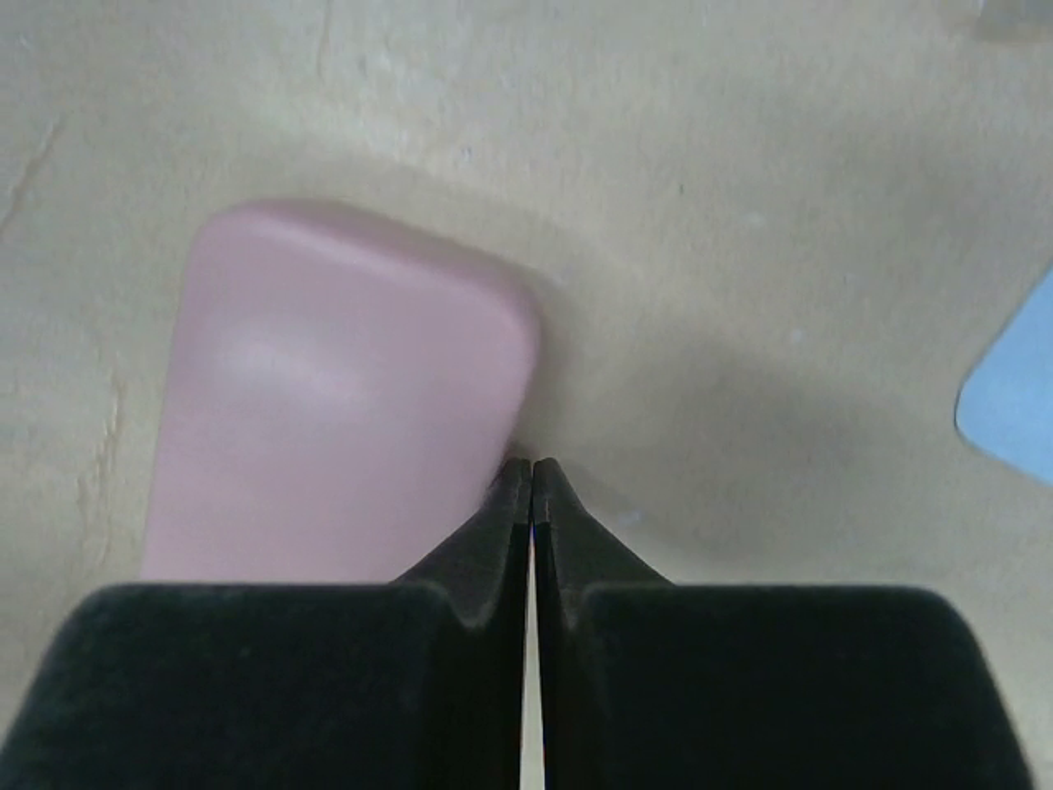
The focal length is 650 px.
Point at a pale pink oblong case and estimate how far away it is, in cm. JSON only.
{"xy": [356, 349], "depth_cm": 14.1}
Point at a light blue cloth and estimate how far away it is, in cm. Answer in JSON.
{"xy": [1007, 395], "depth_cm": 14.7}
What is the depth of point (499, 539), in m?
0.096
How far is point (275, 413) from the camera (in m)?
0.148
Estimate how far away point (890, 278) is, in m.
0.140
